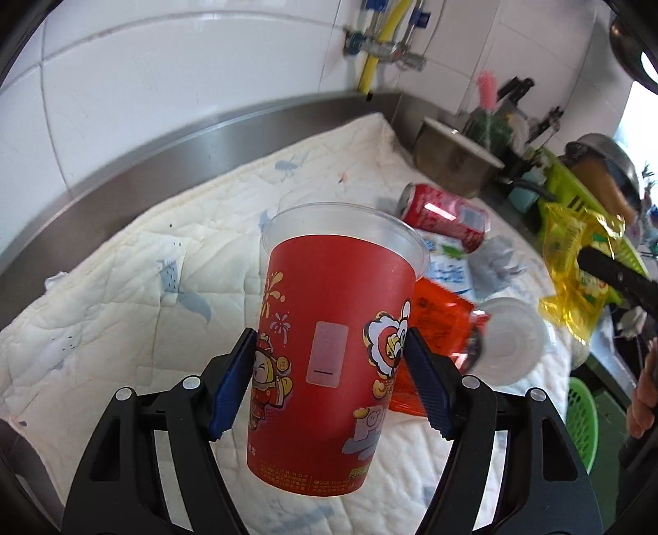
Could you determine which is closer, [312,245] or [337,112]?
[312,245]

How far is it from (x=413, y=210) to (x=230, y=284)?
0.20m

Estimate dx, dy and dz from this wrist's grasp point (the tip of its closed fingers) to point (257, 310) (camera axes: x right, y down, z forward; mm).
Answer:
(-62, 2, 77)

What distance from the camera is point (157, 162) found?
15.1cm

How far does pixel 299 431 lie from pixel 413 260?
8.4 cm

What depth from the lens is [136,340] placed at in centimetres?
15.8

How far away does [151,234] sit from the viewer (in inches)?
6.64

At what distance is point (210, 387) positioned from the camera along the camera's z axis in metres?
0.07

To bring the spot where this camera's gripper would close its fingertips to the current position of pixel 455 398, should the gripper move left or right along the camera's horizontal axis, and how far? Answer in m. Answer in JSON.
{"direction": "right", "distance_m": 0.041}

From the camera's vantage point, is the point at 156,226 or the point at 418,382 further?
the point at 156,226

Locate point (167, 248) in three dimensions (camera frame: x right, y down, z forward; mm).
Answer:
(-144, -16, 190)

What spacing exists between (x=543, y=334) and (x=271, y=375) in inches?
9.22

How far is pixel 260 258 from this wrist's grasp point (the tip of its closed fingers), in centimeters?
13.6

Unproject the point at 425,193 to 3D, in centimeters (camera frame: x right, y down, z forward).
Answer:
(10.7, -8.3, 26.5)

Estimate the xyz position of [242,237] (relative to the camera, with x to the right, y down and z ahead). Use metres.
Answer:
(-0.092, -0.030, 0.250)

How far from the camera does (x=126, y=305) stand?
164 mm

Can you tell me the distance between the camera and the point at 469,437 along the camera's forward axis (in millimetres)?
49

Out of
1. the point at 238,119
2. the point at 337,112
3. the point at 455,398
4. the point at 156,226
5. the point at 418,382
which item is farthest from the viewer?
the point at 337,112

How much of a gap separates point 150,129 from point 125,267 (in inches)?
4.45

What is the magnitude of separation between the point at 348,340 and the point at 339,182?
30.6 centimetres

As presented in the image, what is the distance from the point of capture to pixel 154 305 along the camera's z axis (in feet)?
0.60

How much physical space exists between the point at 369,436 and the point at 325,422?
0.02 m

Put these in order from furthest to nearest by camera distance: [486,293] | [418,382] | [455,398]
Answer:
1. [486,293]
2. [418,382]
3. [455,398]

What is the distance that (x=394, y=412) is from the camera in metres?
0.17

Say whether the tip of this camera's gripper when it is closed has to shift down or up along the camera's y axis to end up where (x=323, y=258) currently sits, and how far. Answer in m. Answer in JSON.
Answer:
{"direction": "up", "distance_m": 0.038}

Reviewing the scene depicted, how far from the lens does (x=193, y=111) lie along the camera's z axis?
0.17m
